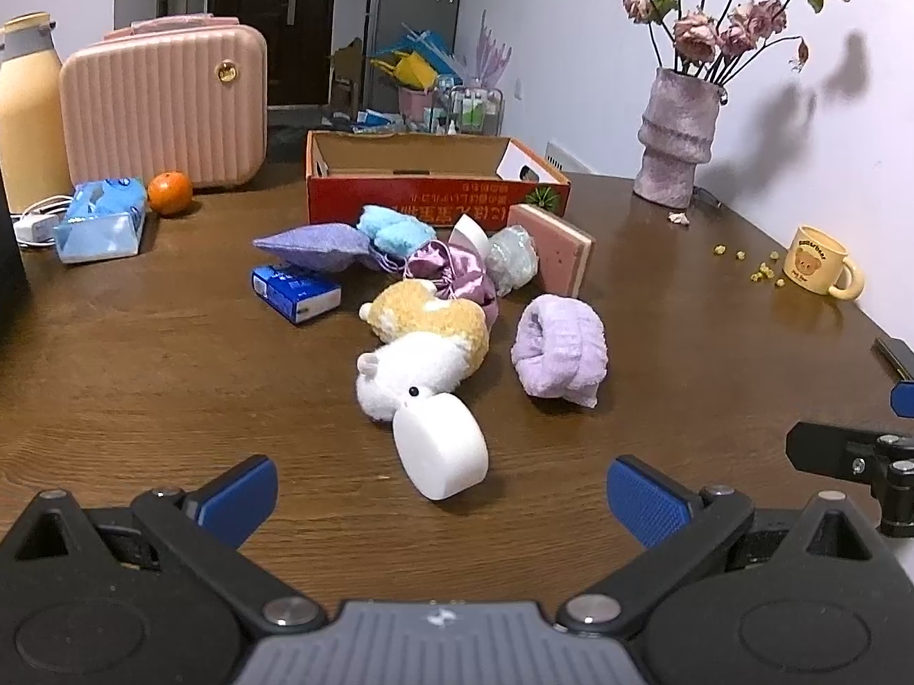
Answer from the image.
Input: what is distance of the glossy purple satin scrunchie to the camera
1: 30cm
2: 47cm
Output: 2
Input: Between the small blue tissue pack seen at x=296, y=291 and the pink slab sponge seen at x=551, y=248, what's the distance?
1: 36cm
2: 26cm
Output: 2
Input: Is the breadth of the flat violet pillow smaller than 3cm?
1: No
2: Yes
Output: 1
Input: Checking: how far is the open red cardboard box seen at x=437, y=186 from the fluffy blue tuft seen at x=395, y=231?
1: 11cm
2: 21cm
Output: 1
Input: Measure how far the rolled lilac towel seen at x=559, y=349 and the flat violet pillow seen at x=315, y=245 are from each other.
1: 22cm
2: 46cm
Output: 1
